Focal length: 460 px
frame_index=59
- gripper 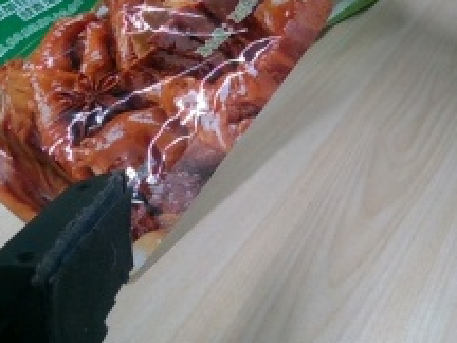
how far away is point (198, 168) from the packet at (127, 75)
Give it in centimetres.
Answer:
5.1
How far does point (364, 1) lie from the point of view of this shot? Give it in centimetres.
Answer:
29.6
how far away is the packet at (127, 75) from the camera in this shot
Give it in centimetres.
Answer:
19.9
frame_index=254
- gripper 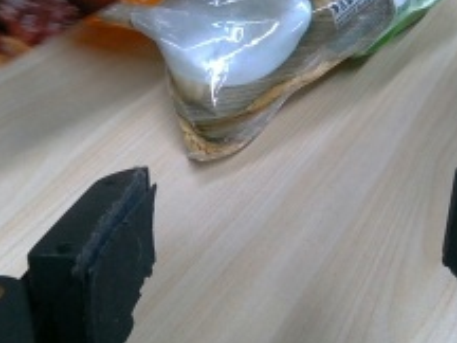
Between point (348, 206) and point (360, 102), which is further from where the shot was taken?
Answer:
point (360, 102)
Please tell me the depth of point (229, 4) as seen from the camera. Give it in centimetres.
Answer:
23.1
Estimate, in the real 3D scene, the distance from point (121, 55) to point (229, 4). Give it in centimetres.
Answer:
7.1
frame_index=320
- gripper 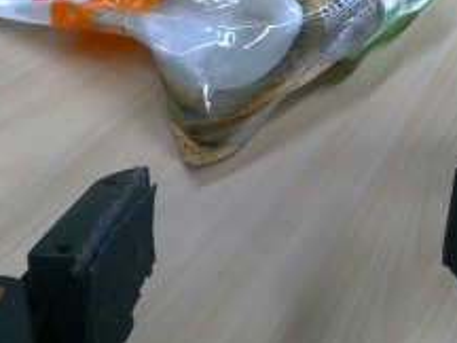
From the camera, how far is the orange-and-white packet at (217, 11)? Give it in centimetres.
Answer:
23.6
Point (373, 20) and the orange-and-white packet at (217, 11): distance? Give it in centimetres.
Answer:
8.8
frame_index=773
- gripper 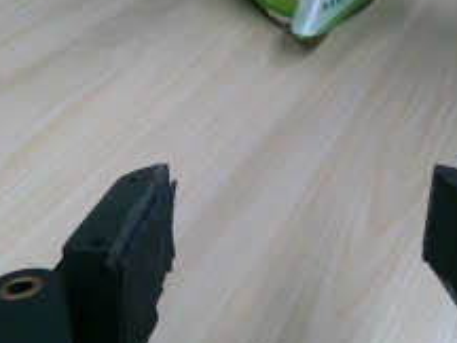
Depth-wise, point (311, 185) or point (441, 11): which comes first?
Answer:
point (311, 185)
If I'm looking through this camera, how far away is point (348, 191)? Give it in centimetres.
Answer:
21.0
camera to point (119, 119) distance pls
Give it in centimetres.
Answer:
22.9
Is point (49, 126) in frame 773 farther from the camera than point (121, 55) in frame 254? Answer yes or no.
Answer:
No.
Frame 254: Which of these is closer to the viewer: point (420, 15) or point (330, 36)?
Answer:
point (330, 36)
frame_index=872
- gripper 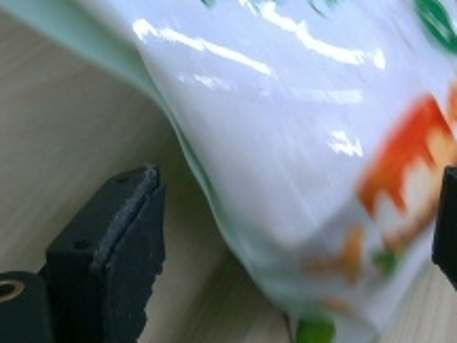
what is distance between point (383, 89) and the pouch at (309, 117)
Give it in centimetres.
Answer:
2.6
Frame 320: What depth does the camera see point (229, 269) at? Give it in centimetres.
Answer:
18.4
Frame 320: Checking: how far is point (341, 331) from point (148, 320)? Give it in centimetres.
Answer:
7.1
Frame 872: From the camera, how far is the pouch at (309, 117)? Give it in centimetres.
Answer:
11.2
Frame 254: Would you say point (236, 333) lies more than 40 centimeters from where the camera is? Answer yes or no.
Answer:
No.
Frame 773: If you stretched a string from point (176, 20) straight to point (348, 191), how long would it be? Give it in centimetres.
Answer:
15.3
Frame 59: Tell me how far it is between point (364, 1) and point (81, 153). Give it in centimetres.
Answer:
21.4
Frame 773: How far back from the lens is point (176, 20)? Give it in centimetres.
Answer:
28.4
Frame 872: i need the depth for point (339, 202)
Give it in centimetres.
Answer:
11.5
